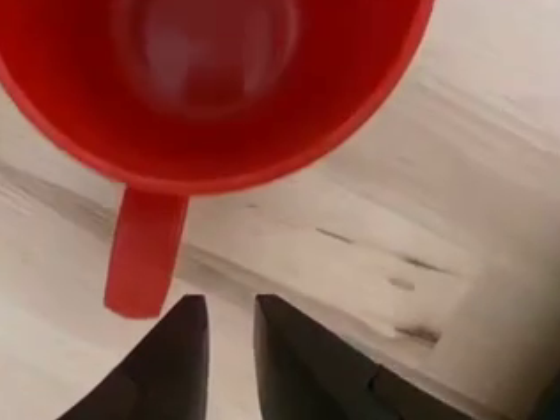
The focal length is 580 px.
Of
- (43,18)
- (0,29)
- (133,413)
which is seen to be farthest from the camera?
(43,18)

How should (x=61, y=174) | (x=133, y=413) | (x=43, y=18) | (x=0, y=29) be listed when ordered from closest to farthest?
(x=133, y=413), (x=0, y=29), (x=43, y=18), (x=61, y=174)

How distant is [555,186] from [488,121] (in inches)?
1.26

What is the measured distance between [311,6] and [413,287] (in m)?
0.101

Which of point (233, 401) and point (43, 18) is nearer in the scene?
point (43, 18)

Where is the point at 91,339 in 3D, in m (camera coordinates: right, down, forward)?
(-0.068, 0.047, 0.199)

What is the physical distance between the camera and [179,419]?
2.39 inches

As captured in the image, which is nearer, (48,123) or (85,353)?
(48,123)

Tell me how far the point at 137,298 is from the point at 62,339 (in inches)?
3.60

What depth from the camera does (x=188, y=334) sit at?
3.32 inches

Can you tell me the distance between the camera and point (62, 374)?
200mm

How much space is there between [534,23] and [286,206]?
9.8cm

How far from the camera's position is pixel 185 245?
7.80 inches

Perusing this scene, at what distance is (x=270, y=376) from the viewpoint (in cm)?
9.3

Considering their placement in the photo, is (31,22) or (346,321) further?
(346,321)

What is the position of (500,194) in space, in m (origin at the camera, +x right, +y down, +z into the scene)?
(0.072, -0.005, 0.207)

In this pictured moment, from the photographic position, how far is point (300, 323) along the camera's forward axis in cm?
9.3

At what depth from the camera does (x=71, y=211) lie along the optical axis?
192 mm

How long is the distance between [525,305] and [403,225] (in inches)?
2.03

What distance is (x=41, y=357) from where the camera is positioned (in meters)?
0.198

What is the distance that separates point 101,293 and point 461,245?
0.412 ft

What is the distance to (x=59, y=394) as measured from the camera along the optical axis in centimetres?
20.1

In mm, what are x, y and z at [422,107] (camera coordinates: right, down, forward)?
(46, -34, 200)
